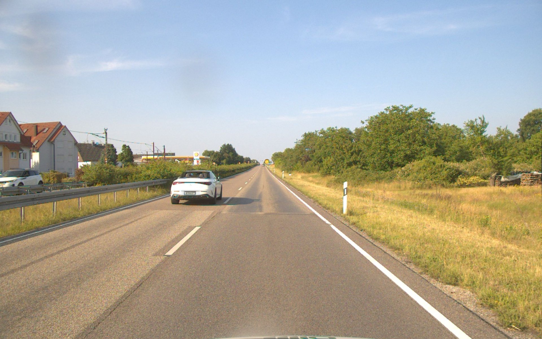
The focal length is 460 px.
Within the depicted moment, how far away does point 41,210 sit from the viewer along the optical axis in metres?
14.6

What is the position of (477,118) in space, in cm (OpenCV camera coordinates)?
(2004, -454, 4522)

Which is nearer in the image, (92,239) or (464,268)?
(464,268)

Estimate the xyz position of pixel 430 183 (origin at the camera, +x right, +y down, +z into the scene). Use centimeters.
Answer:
(1646, 173, 4841)

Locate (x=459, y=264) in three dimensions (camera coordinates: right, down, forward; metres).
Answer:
(2.90, 1.46, 7.18)

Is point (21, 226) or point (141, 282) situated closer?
point (141, 282)

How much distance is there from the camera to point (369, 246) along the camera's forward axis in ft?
30.4

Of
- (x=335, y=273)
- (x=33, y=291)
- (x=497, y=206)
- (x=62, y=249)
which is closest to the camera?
(x=33, y=291)

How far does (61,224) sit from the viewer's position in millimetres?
12455

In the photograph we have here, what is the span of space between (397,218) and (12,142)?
7747 cm

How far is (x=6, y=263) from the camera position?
7300 millimetres

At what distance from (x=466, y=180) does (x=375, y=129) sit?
849 inches

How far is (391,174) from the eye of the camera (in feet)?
179

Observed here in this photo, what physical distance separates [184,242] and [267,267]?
3074mm

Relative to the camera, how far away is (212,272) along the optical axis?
6860 millimetres

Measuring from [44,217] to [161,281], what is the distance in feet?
26.4

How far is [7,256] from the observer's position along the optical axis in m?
7.79

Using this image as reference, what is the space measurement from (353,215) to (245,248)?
293 inches

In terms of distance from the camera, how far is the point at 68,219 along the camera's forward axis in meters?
13.6

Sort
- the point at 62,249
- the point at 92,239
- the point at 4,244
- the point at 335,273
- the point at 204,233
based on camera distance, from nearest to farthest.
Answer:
the point at 335,273 < the point at 62,249 < the point at 4,244 < the point at 92,239 < the point at 204,233

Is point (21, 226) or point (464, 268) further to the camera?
point (21, 226)

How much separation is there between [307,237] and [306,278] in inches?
157

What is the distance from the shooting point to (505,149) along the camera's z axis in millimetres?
44895
